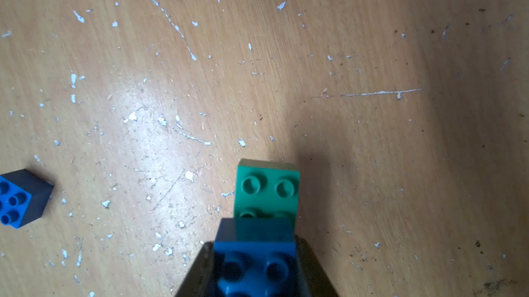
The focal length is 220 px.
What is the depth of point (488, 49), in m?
0.166
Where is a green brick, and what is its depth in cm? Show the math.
Position in the image: (266, 188)
Edge pixels: (235, 189), (298, 197)
Span in pixels = sqrt((298 - 235)^2 + (197 - 189)^2) = 64 px
True span ≈ 3.0 cm
Distance = focal length * true span / span in pixels = 220 * 3.0 / 64 = 10.3 cm
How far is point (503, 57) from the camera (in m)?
0.166
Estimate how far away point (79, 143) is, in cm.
19.2
